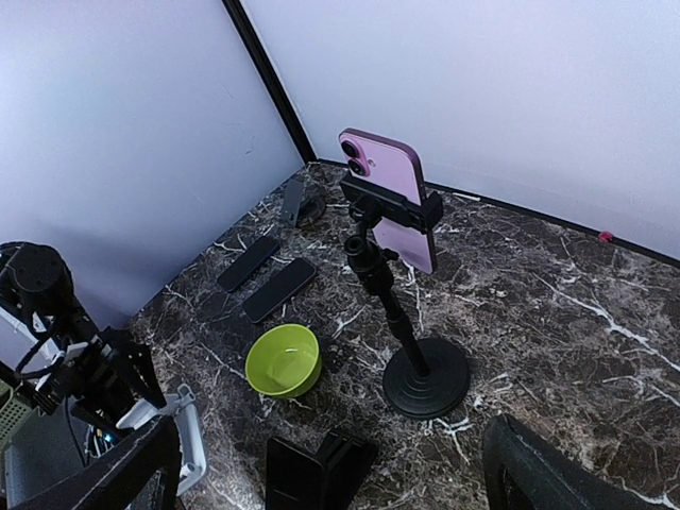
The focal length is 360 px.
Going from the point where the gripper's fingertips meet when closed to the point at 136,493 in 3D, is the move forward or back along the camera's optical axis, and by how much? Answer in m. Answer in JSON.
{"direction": "back", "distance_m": 0.027}

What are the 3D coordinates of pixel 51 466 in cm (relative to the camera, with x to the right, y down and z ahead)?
(-59.5, 45.0, 52.6)

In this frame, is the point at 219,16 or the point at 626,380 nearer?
the point at 626,380

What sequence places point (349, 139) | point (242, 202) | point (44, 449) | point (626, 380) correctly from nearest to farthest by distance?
point (349, 139)
point (626, 380)
point (44, 449)
point (242, 202)

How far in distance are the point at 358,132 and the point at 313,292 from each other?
40.4cm

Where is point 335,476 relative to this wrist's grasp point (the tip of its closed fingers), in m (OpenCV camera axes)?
(0.006, 0.206, 0.280)

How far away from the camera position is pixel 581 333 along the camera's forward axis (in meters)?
0.39

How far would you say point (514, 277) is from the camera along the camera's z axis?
48.7 cm

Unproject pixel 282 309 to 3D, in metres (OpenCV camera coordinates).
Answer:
(-0.083, 0.093, 0.623)

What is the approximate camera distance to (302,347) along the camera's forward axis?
20.37 inches

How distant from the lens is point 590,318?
391 millimetres

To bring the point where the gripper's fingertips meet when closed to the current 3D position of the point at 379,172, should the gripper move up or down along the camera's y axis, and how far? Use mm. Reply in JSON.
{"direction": "up", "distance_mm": 114}

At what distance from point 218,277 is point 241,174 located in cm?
31.2

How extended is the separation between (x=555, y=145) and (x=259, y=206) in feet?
2.27

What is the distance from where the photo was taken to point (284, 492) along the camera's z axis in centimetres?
32.5

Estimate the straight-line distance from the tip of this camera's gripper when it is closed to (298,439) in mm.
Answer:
397

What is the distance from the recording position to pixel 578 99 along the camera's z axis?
1.270 feet

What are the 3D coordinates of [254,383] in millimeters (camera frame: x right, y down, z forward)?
(-105, 176, 477)

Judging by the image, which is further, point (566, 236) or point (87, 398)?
point (566, 236)

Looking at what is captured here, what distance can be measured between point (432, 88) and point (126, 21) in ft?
2.21

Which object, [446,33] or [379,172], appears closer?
[379,172]

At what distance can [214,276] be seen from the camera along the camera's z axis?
2.542 ft

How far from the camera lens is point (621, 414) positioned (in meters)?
0.29

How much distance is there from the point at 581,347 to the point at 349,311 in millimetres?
346

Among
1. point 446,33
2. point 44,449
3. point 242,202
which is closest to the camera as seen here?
point 446,33

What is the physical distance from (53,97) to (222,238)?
0.53 metres

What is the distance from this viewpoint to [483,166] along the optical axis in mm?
609
